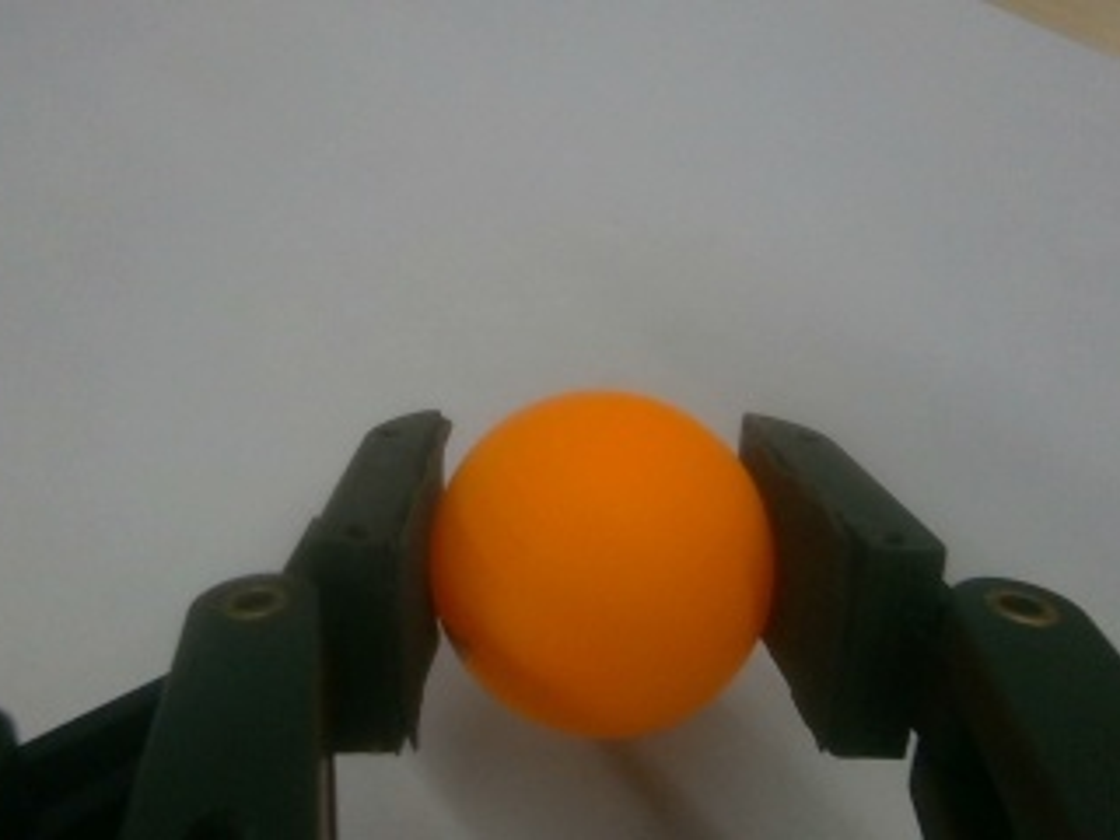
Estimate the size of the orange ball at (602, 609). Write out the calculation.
Actual span ≈ 3.5 cm
Edge pixels: (602, 393), (602, 736)
Span in pixels = 736 - 393 = 343 px
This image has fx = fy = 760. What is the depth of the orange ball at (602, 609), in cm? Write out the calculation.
Distance = focal length * actual span / span in pixels = 760 * 3.5 / 343 = 7.8 cm
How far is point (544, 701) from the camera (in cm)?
7.4
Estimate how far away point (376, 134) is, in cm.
20.0
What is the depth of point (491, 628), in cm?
7.4
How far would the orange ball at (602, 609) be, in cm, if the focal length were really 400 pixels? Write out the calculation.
Distance = focal length * actual span / span in pixels = 400 * 3.5 / 343 = 4.1 cm
